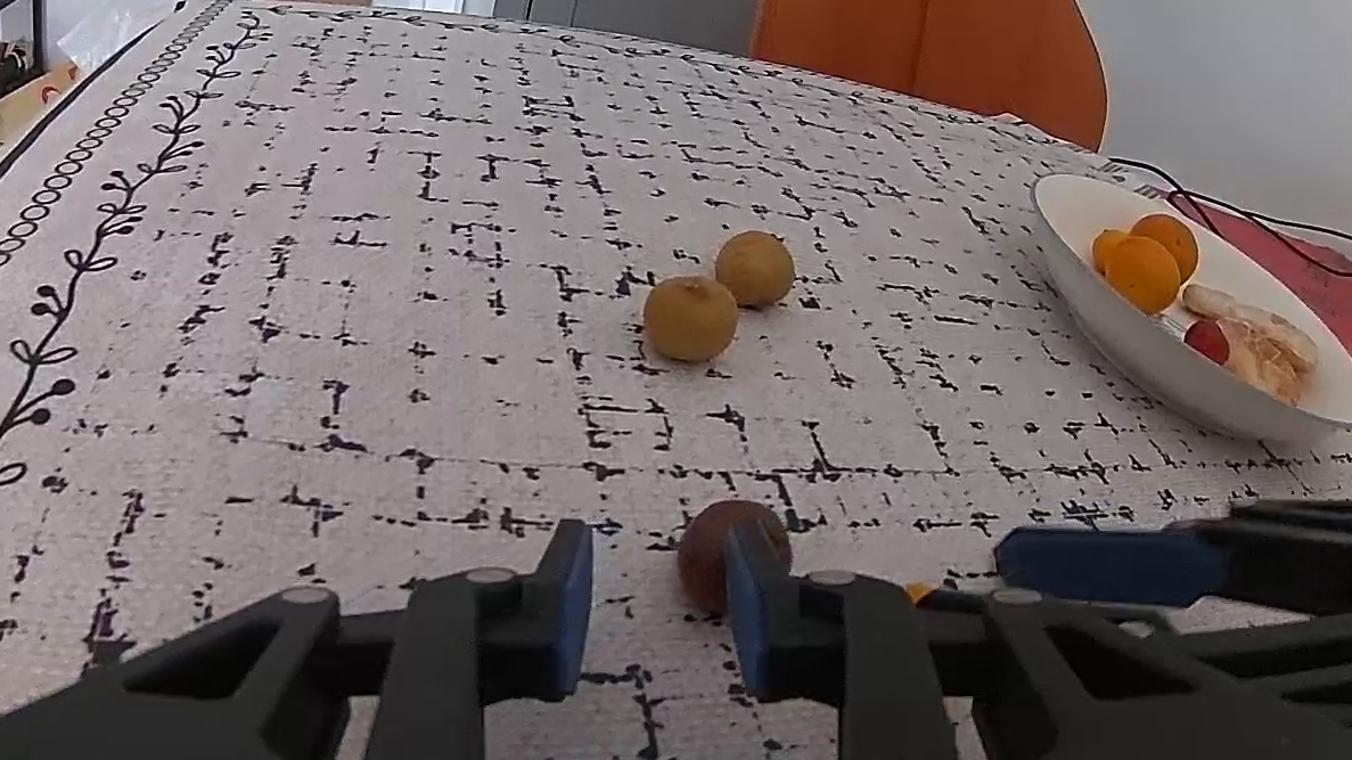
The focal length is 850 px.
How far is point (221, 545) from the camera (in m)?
0.158
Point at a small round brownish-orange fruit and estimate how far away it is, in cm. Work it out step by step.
Position in the image: (687, 316)
Endpoints: (642, 318), (737, 318)
Apparent span = 737 - 642 = 95 px
Actual span ≈ 2.8 cm
Distance = focal length × actual span / apparent span = 850 × 2.8 / 95 = 25.1 cm
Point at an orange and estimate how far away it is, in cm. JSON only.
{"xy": [1137, 270], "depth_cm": 36.0}
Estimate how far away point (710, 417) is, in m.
0.239
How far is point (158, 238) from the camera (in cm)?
23.1
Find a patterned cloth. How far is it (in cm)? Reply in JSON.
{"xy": [295, 301], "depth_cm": 22.7}
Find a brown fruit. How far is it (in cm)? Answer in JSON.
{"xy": [701, 553], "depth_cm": 18.1}
